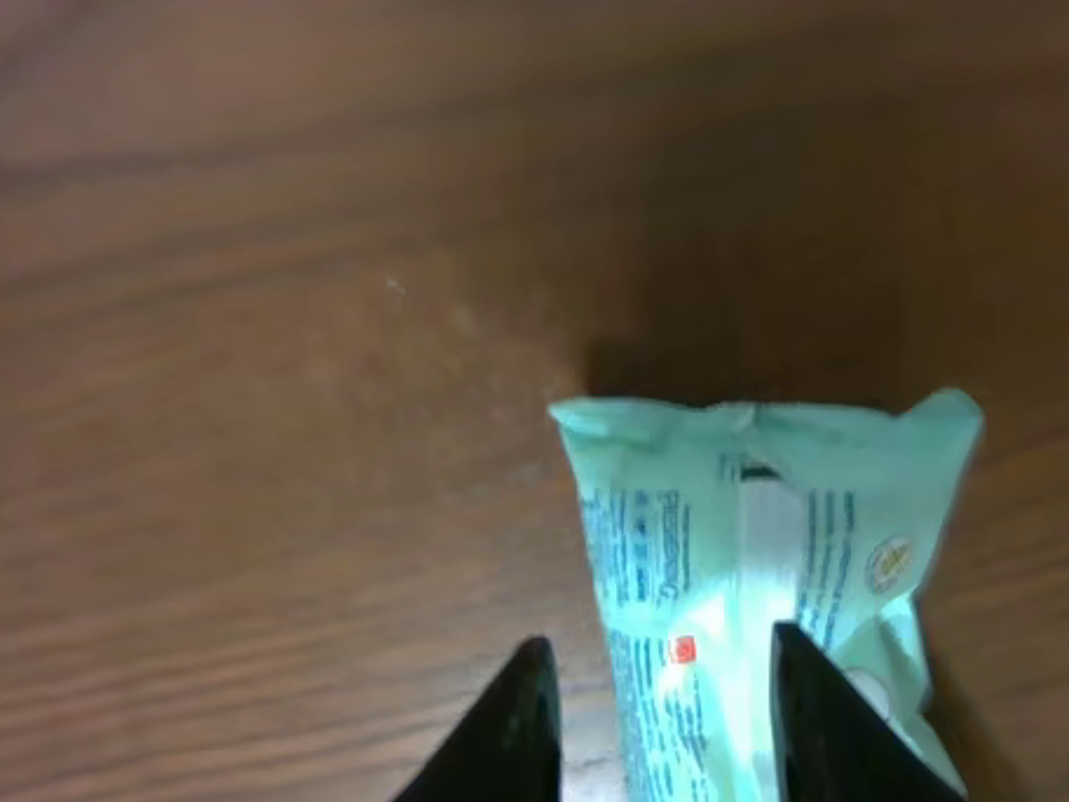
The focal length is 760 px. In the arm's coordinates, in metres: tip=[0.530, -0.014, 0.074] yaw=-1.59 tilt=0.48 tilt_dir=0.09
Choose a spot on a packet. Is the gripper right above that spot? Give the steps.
Packet: at (753, 566)
Spot straight below the gripper: (656, 618)
Error right in the image ≈ 0.018 m
Error up in the image ≈ 0.010 m
Image right, in the arm's axes = (cos(yaw), sin(yaw)) = (cos(-1.59), sin(-1.59)) = (-0.019, -1.000)
Image up, in the arm's axes = (-sin(yaw), cos(yaw)) = (1.000, -0.019)
Move = error right * image right + error up * image up = 0.018 * (-0.019, -1.000) + 0.010 * (1.000, -0.019) = (0.010, -0.018) m
Target = tip + move = (0.530, -0.014) + (0.010, -0.018) = (0.540, -0.032) m
Length of the move = sqrt(0.010^2 + (-0.018)^2) = 0.021 m
Lined up (within 0.02 m)? 0.021 >= 0.02, so no
